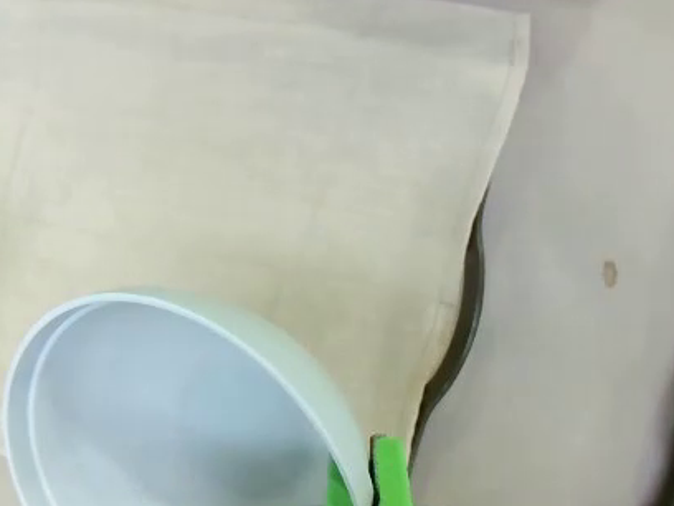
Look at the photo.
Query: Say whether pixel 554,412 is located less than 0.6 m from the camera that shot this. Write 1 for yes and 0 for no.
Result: 1
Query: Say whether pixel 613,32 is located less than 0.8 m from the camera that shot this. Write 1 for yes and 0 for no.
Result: 1
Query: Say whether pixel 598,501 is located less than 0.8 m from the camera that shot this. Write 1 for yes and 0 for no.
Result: 1
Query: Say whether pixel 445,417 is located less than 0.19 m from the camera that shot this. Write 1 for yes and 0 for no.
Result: 0
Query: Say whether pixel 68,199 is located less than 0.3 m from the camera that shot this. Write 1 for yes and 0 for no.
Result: 0
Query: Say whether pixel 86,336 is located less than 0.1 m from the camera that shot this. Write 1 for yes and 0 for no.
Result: 0
